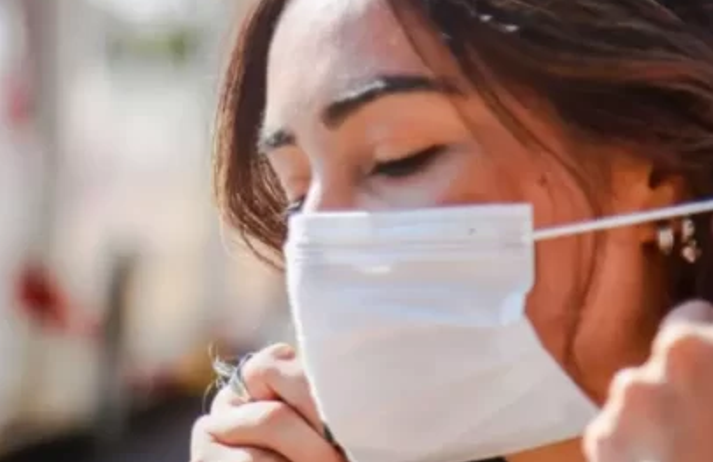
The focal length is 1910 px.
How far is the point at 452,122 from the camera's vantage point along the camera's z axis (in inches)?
62.4

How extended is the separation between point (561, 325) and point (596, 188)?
12 cm

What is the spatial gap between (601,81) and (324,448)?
0.45 m

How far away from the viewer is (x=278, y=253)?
1.95 m

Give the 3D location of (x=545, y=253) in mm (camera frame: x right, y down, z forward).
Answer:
(159, 19, 1616)

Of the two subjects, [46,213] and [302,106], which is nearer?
[302,106]

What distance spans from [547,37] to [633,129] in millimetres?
104

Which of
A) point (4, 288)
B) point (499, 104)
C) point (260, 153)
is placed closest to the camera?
point (499, 104)

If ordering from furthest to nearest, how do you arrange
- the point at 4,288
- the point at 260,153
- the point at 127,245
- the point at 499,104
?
the point at 127,245
the point at 4,288
the point at 260,153
the point at 499,104

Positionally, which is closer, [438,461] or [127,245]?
[438,461]

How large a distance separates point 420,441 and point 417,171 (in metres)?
0.25

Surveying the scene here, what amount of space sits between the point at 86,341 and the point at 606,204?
21.8 ft

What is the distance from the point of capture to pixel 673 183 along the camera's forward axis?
1.60 m

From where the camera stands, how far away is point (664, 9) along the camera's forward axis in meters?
1.57

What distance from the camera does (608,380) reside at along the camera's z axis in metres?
1.62

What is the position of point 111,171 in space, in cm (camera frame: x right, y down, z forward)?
(-106, -26, 823)

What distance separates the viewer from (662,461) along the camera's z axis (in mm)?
1300

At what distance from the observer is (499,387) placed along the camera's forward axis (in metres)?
1.64

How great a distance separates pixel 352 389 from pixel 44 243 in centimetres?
582

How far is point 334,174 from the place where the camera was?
164cm

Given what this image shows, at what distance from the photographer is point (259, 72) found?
6.00ft

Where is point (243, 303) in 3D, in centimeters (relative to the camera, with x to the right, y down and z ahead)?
(-64, 41, 1077)
